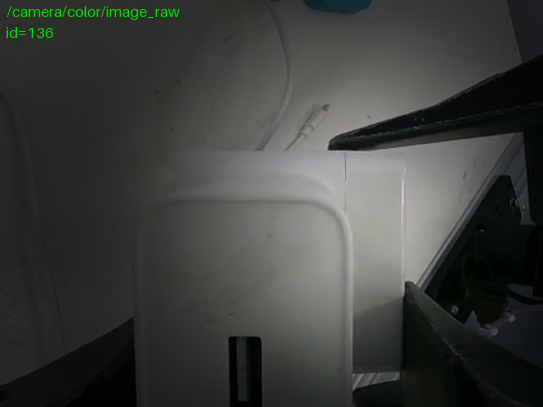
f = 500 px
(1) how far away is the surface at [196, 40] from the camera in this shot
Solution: 30.0 cm.
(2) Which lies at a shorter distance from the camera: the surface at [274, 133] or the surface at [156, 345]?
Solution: The surface at [156, 345].
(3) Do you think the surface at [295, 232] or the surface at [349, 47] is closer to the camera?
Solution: The surface at [295, 232].
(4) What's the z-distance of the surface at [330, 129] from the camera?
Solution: 37.5 cm.
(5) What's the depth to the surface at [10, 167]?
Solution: 24.0 cm.
